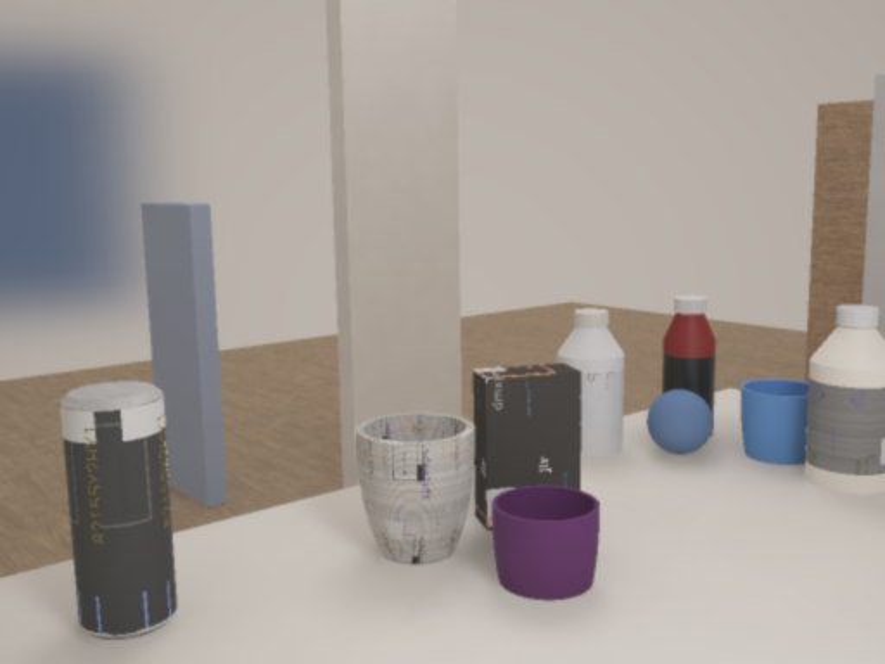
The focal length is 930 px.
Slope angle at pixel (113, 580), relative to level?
Around 90 deg
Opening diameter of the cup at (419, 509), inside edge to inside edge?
Around 0.07 meters
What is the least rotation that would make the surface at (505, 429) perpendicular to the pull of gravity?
Around 90 deg
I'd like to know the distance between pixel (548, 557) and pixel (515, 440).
Around 0.12 meters
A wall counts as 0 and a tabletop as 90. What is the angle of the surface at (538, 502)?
Around 1 deg
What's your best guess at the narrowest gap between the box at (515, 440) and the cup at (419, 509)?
Around 0.02 meters
